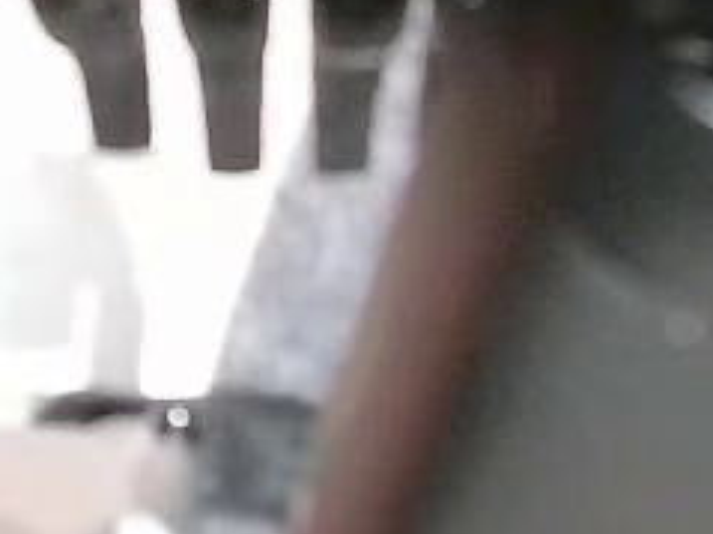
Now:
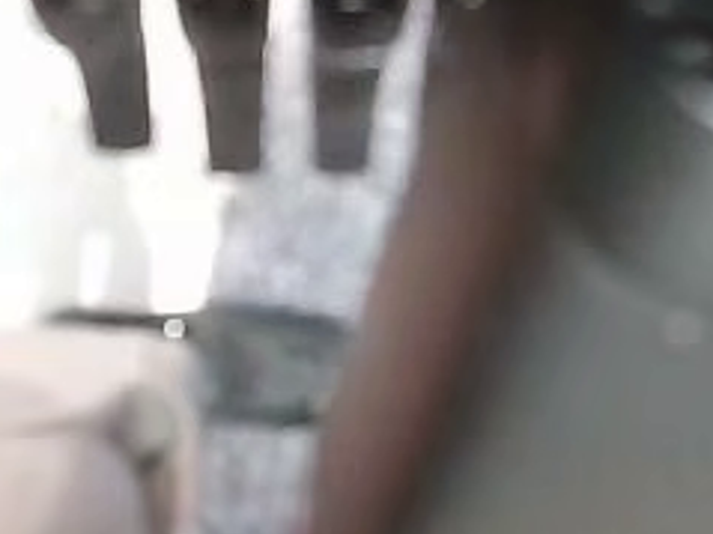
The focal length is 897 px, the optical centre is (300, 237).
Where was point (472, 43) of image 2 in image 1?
on the gripper
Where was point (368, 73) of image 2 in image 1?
on the gripper
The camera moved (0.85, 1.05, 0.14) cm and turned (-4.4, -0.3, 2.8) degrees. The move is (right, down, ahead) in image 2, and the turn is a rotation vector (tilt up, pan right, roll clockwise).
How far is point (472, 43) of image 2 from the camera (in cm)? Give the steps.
In image 1: it moves with the camera, so can't triangulate
Depth ≈ 6.5 cm
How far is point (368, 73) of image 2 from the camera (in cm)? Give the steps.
In image 1: it moves with the camera, so can't triangulate
Depth ≈ 15.7 cm
